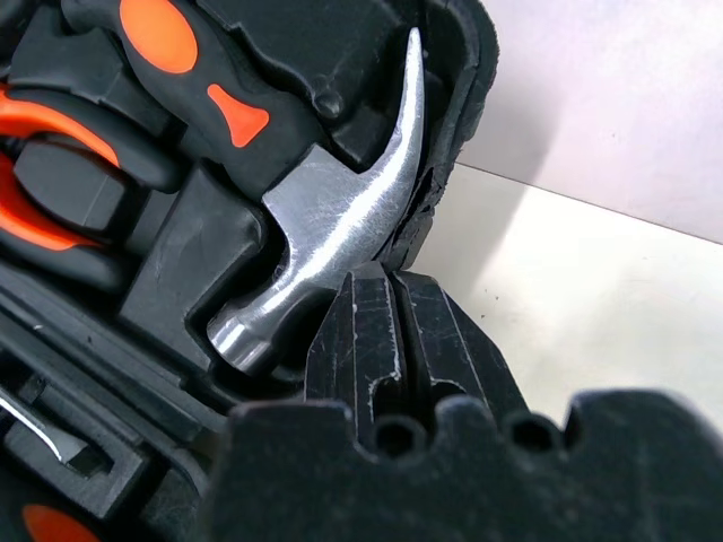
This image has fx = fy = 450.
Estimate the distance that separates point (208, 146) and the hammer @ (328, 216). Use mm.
Approximately 51 millimetres.

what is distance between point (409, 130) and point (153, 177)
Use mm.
Approximately 79 millimetres.

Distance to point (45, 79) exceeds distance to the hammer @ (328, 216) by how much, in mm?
Approximately 24 millimetres.

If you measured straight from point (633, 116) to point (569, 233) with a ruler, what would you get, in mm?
Approximately 57 millimetres.

